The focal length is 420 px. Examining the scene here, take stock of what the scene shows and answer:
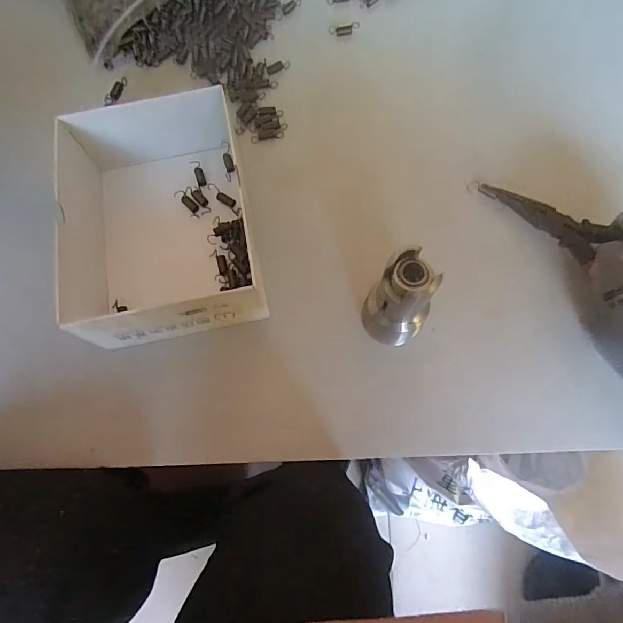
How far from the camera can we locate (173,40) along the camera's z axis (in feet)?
1.365

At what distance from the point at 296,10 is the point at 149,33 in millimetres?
151

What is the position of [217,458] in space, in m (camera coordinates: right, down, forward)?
(-0.072, 0.113, 0.319)

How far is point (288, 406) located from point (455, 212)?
0.216 m

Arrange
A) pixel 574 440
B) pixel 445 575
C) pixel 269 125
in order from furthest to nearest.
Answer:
pixel 445 575 > pixel 269 125 > pixel 574 440

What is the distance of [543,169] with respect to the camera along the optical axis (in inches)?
14.80

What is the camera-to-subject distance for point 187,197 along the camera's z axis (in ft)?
1.211

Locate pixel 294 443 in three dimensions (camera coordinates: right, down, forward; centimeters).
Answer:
(-1.3, 10.2, 32.2)

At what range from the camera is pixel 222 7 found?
1.371 ft

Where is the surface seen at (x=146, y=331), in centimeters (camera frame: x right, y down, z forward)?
(-12.4, 1.5, 31.3)

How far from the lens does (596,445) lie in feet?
0.954

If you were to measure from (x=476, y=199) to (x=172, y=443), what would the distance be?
12.69 inches

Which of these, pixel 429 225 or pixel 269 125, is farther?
pixel 269 125

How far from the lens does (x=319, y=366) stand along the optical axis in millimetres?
339

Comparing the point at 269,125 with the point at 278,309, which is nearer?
the point at 278,309

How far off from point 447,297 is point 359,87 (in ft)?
0.757

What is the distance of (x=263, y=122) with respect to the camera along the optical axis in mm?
394

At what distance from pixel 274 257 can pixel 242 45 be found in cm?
23.4

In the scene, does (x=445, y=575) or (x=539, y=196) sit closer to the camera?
(x=539, y=196)

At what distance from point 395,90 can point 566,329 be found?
274 mm

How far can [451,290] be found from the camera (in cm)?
34.1

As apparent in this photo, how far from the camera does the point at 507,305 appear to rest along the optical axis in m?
0.333

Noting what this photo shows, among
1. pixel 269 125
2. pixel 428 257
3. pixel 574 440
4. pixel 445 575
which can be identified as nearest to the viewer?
pixel 574 440
